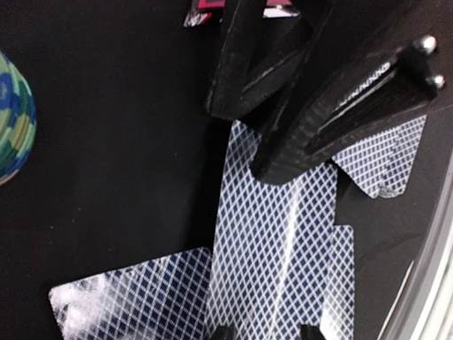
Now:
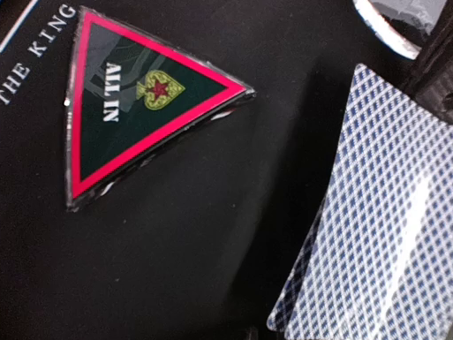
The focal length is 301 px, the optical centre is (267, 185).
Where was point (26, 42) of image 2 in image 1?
out of view
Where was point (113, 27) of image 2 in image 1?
out of view
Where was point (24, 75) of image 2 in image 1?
out of view
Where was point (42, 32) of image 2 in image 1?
out of view
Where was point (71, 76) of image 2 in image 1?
out of view
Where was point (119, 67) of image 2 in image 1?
out of view
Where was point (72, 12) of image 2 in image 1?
out of view
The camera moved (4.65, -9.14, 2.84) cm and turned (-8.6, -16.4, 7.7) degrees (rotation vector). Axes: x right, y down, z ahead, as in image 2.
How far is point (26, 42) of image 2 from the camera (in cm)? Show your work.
In image 1: out of view, so can't triangulate
Estimated depth ≈ 7.7 cm
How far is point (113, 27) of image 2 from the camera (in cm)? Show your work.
In image 1: out of view, so can't triangulate
Estimated depth ≈ 7.7 cm
